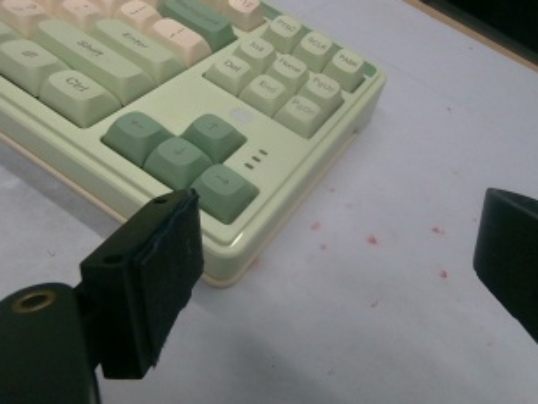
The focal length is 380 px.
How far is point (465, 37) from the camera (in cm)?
38.7
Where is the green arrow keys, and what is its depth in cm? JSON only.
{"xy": [187, 157], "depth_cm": 13.5}
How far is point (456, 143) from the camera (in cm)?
25.5
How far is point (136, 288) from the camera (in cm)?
6.6
